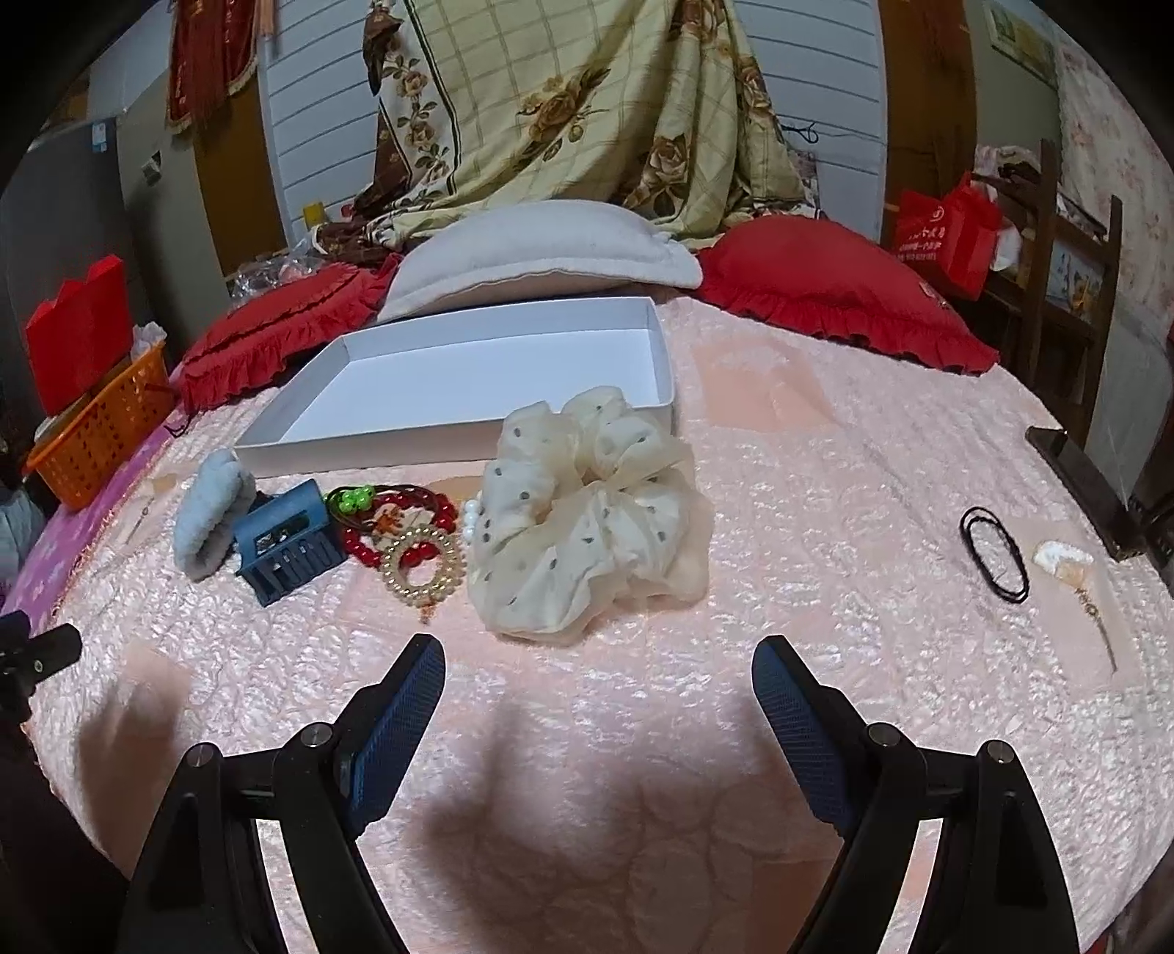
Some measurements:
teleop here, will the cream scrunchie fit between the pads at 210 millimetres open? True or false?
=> true
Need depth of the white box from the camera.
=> 354 millimetres
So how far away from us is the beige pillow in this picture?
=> 429 millimetres
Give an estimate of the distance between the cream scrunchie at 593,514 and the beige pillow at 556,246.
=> 391 millimetres
